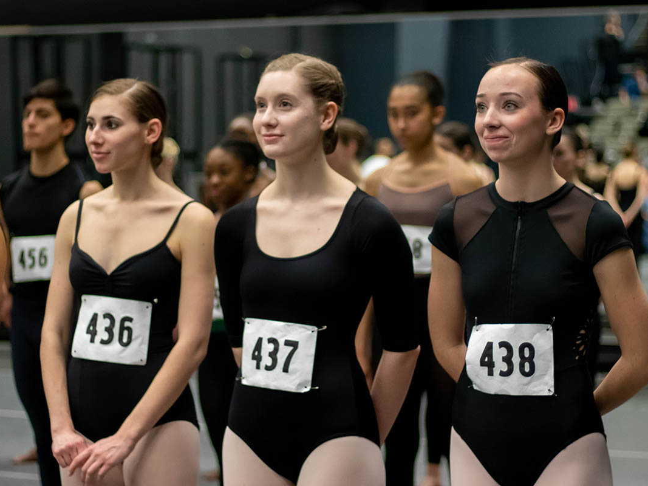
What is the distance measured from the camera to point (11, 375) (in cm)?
1301

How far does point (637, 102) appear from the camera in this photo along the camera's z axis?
1174 inches

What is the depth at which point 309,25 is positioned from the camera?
43.8ft

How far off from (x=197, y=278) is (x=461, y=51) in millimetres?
16682

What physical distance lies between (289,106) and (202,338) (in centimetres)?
70

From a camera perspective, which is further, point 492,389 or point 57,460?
point 57,460

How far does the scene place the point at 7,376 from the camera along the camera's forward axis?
42.4ft

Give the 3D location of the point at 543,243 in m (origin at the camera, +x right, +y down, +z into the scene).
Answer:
(0.42, 0.00, 3.57)

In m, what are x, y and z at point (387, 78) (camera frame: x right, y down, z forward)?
(0.72, -1.86, 21.03)

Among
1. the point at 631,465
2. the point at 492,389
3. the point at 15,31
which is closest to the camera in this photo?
the point at 492,389

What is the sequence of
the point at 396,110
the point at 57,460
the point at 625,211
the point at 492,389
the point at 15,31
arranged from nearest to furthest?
the point at 492,389 → the point at 57,460 → the point at 396,110 → the point at 15,31 → the point at 625,211

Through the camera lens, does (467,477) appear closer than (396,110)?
Yes

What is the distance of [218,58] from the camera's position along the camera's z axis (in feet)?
49.1

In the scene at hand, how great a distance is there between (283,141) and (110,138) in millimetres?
764

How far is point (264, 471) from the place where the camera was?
3758 millimetres

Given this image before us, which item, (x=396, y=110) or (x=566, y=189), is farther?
(x=396, y=110)

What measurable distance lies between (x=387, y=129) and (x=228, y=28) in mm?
7900

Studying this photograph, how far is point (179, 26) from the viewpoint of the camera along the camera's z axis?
442 inches

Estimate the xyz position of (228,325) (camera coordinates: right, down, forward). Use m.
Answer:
(-0.22, 0.19, 4.23)

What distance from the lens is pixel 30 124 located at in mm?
7323

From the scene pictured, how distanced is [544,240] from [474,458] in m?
0.44

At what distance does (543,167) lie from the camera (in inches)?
144

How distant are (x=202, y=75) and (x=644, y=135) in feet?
45.7
